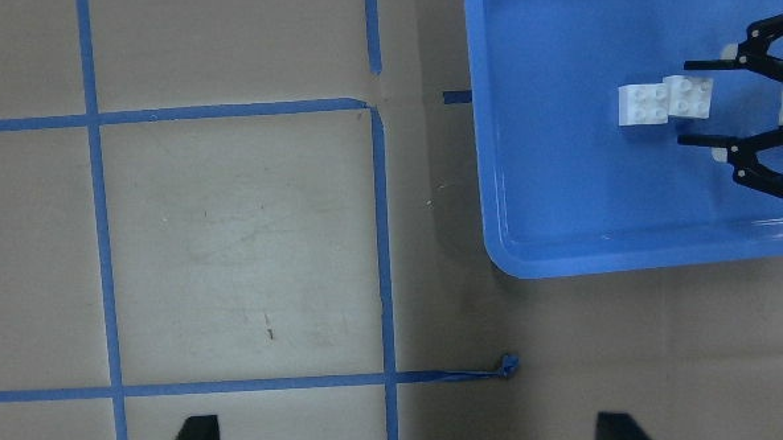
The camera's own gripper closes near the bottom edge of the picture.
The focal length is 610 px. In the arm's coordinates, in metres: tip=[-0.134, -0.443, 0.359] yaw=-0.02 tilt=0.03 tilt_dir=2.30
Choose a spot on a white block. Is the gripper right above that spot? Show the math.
White block: pixel (643, 102)
Where the gripper would land: (386, 230)
Offset right in the picture ≈ 0.208 m
Offset up in the picture ≈ 0.105 m
Picture right, in the arm's axes = (cos(yaw), sin(yaw)) = (cos(-0.02), sin(-0.02)) = (1.000, -0.020)
Picture up, in the arm's axes = (-sin(yaw), cos(yaw)) = (0.020, 1.000)
Move = offset right · picture right + offset up · picture up = 0.208 · (1.000, -0.020) + 0.105 · (0.020, 1.000) = (0.210, 0.101) m
Target = tip + move = (-0.134, -0.443) + (0.210, 0.101) = (0.076, -0.342) m
Distance to move = √(0.210² + 0.101²) = 0.233 m
Lined up (within 0.02 m)? 0.233 ≥ 0.02, so no
